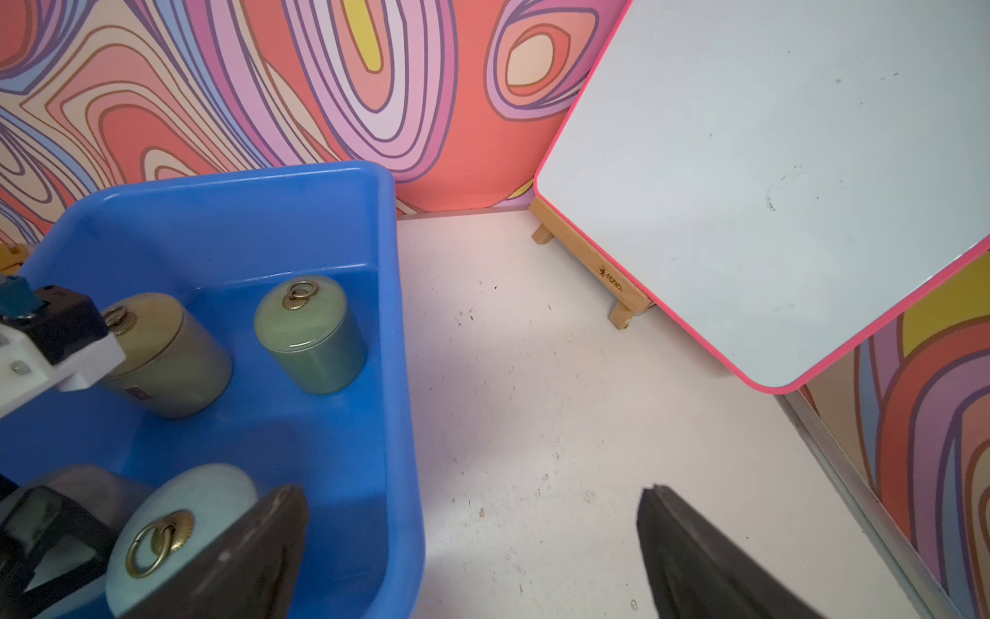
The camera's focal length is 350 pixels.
distance from fingertips to the green canister near [307, 331] - 9.9 inches
sensor-to-tea canister near [173, 372] distance - 11.9 inches
left or right from the gripper to the tea canister near [173, 372] - left
